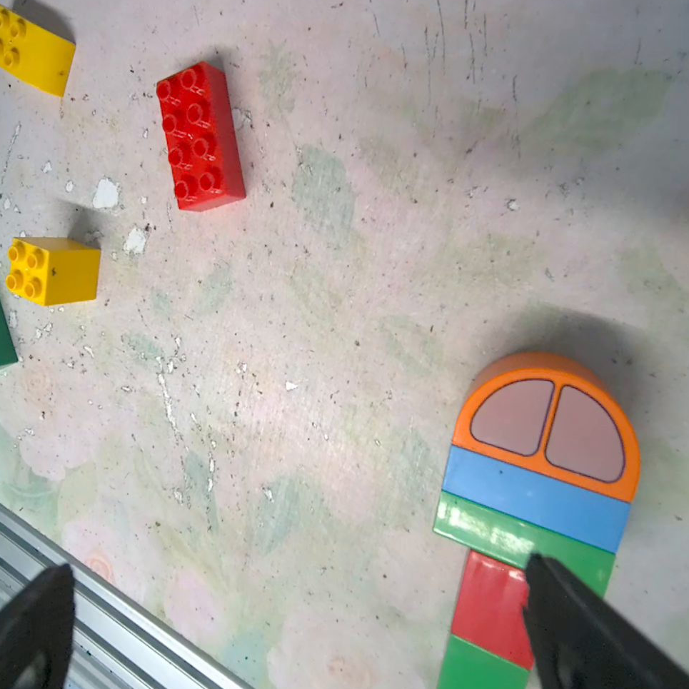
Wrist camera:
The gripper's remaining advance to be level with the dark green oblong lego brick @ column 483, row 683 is 53 mm.
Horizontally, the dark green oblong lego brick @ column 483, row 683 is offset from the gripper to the right.
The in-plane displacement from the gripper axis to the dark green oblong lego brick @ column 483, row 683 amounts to 81 mm to the right and 133 mm down.
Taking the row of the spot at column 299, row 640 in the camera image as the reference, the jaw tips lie above it.
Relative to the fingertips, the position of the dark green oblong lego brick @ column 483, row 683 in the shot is lower.
